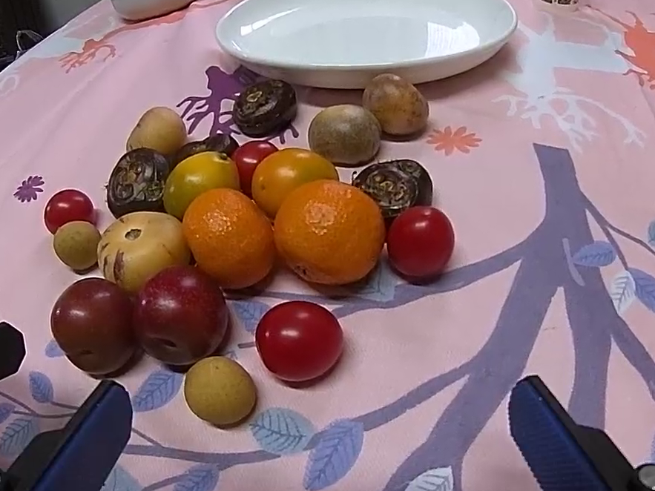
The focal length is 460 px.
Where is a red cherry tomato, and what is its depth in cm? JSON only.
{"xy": [300, 335], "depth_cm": 16.1}
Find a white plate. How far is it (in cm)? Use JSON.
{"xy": [341, 30], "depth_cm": 37.9}
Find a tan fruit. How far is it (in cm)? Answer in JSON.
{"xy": [139, 245], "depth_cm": 19.4}
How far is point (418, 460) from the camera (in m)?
0.146
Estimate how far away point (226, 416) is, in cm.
15.5
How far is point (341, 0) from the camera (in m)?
0.423
